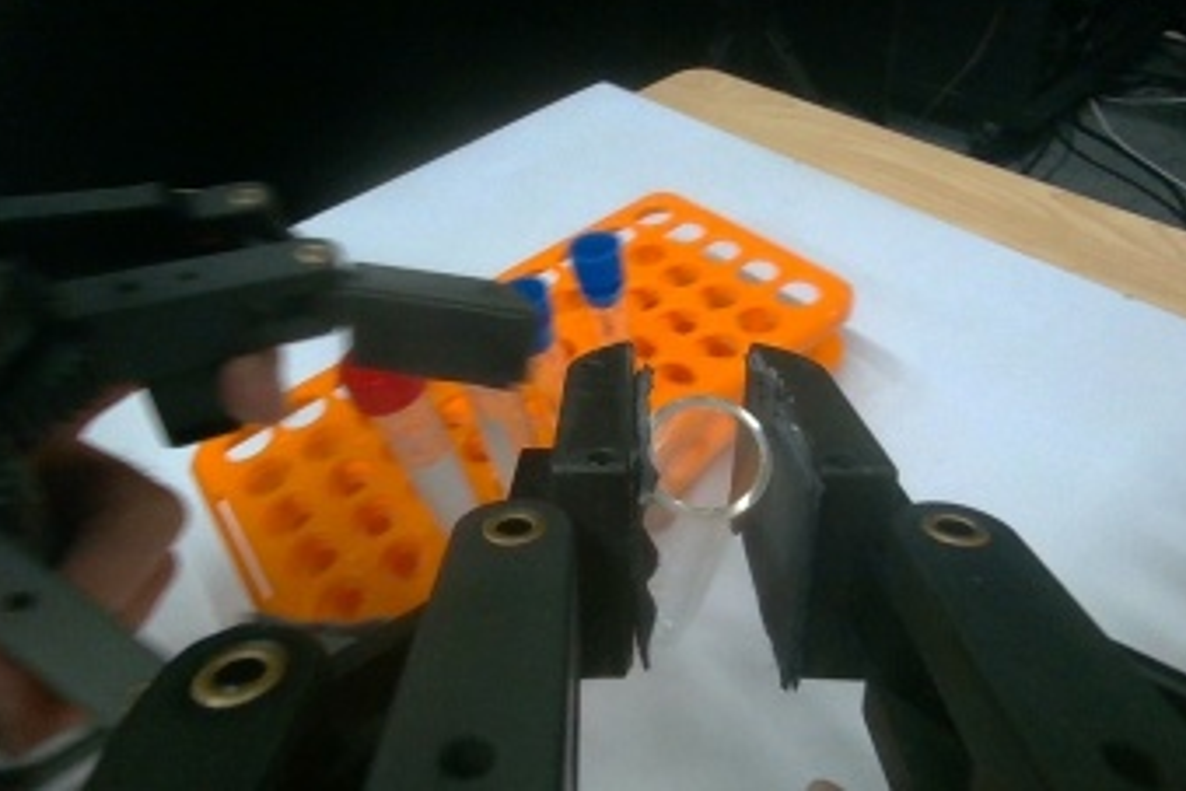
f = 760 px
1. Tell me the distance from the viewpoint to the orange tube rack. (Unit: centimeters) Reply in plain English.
Measured from the camera, the orange tube rack is 25.5 cm away.
